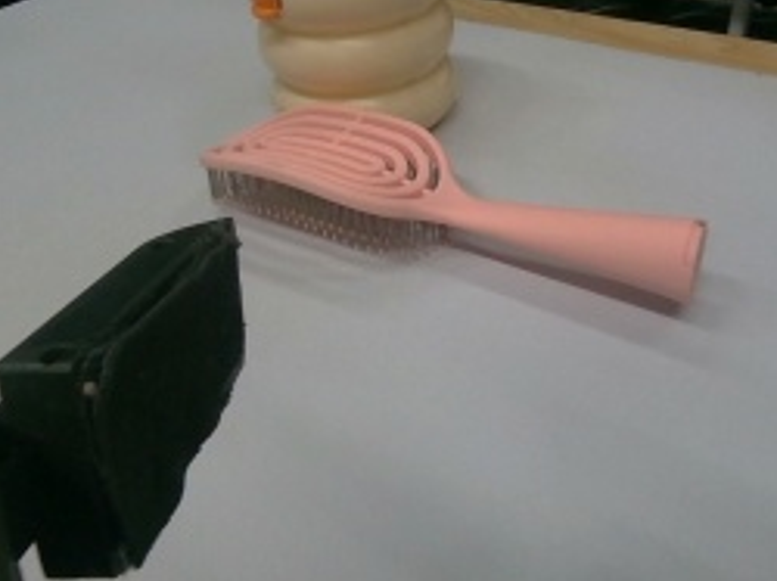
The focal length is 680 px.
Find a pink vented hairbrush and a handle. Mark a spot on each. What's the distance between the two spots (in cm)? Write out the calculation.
Pink vented hairbrush: pixel (340, 169), depth ~ 28.4 cm
Handle: pixel (629, 247), depth ~ 24.0 cm
Difference in the image plane ~ 11.4 cm
Depth difference = 28.4 - 24.0 = 4.4 cm
Straight-line distance = sqrt(difference in the image plane**2 + depth difference**2) = sqrt(11.4**2 + 4.4**2) = 12.2 cm
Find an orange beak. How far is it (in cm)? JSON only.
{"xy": [268, 4], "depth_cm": 30.9}
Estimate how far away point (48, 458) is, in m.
0.063
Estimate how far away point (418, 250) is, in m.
0.290
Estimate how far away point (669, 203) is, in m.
0.303
